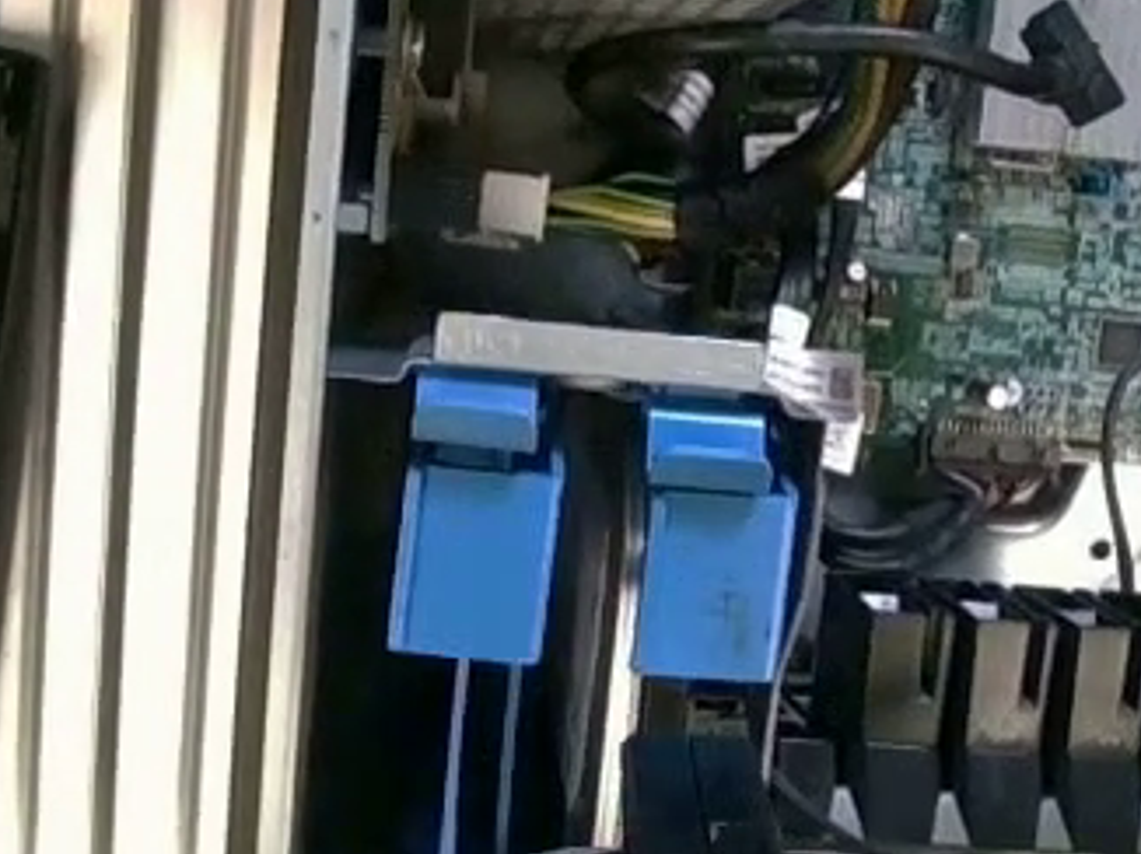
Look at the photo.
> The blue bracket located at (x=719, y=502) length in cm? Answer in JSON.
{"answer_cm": 3.9}
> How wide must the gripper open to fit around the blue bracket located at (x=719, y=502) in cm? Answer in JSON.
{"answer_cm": 2.0}
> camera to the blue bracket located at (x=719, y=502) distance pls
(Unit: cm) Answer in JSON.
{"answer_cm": 18.9}
